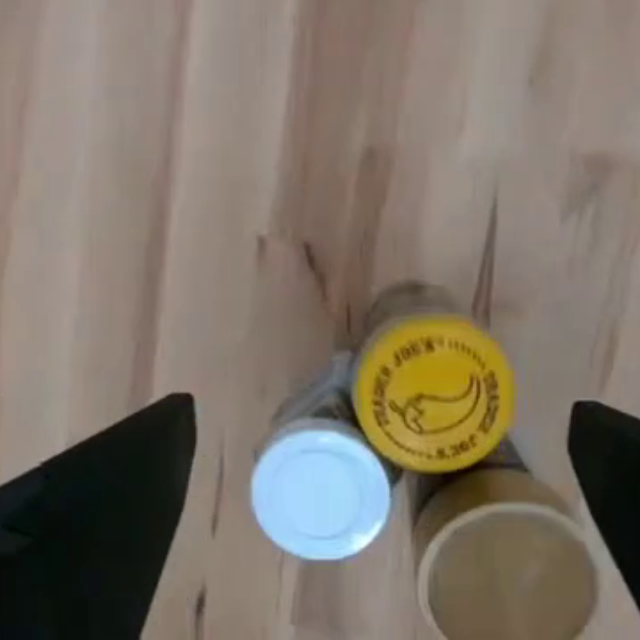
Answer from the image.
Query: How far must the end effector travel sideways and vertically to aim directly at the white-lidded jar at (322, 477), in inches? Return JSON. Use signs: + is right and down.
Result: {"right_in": -1, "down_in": 2}
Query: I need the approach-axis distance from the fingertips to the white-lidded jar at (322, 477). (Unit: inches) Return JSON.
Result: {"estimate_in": 2}
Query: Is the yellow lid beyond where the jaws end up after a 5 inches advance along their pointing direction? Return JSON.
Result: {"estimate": false}
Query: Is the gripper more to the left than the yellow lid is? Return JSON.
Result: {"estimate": true}
